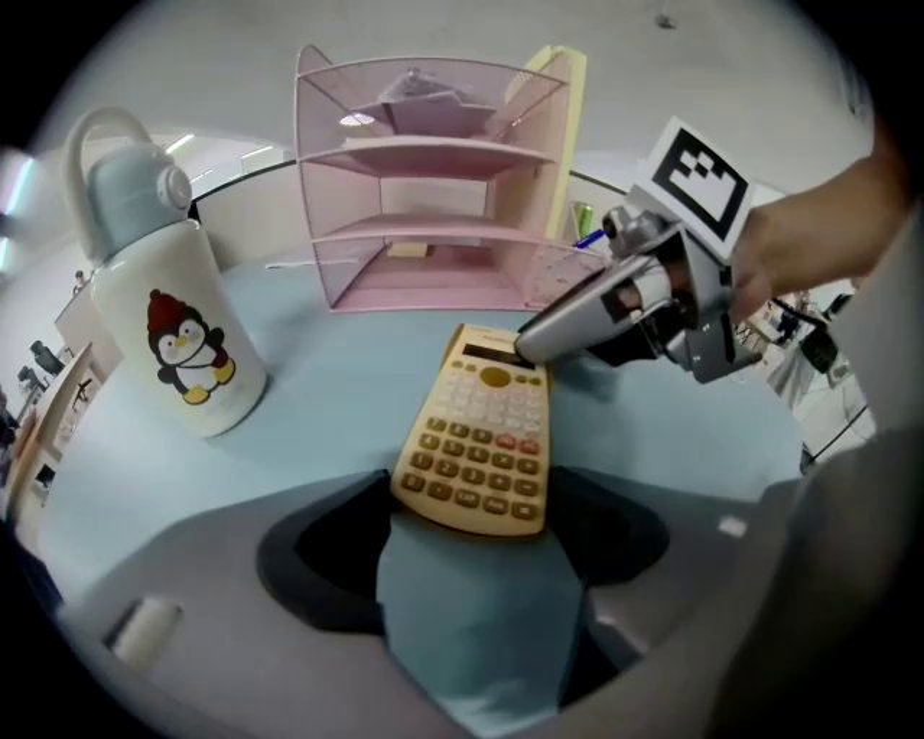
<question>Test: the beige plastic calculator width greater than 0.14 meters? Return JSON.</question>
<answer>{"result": false}</answer>
